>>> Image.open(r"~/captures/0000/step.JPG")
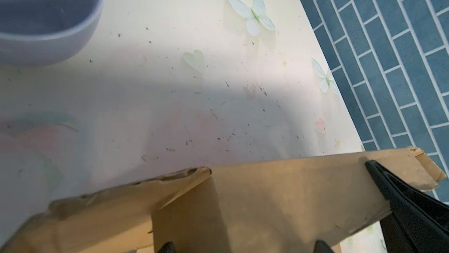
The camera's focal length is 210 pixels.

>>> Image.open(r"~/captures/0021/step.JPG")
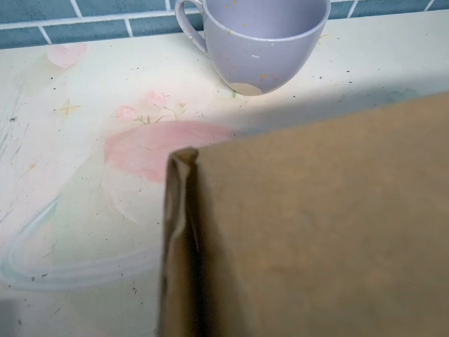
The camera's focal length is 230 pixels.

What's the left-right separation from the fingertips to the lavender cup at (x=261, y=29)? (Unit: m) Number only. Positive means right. 0.069
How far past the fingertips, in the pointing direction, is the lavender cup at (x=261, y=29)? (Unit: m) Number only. 0.266
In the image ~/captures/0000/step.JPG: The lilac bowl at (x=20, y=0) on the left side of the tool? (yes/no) Yes.
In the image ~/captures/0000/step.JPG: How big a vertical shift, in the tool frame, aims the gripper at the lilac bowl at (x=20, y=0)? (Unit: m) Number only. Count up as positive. 0.097
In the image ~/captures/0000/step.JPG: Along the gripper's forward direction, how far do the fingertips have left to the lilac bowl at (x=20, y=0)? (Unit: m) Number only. 0.166
